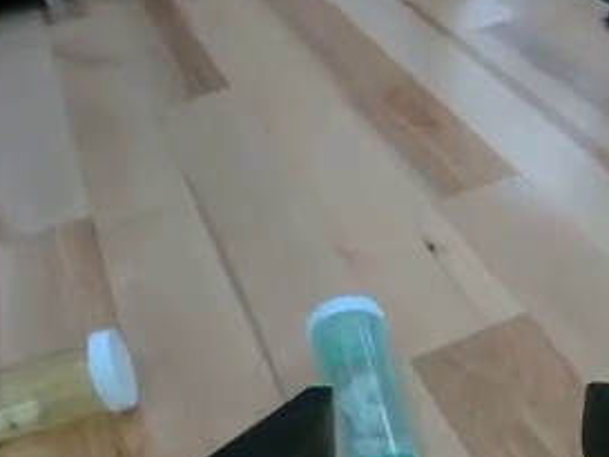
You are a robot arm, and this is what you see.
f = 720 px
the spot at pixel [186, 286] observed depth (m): 0.291
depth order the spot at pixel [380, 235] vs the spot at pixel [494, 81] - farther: spot at pixel [494, 81]
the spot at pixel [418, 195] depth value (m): 0.313
